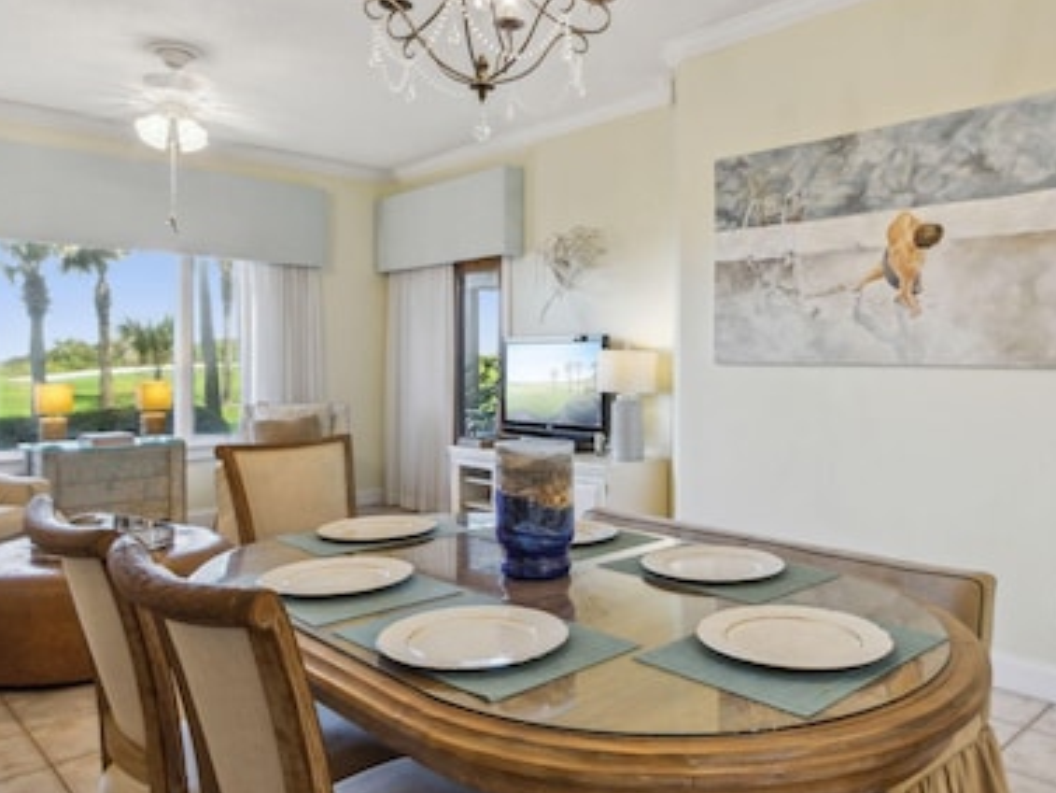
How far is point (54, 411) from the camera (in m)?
4.941
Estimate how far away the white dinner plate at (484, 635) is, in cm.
131.4
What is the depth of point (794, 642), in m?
1.321
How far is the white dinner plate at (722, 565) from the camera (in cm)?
176.9
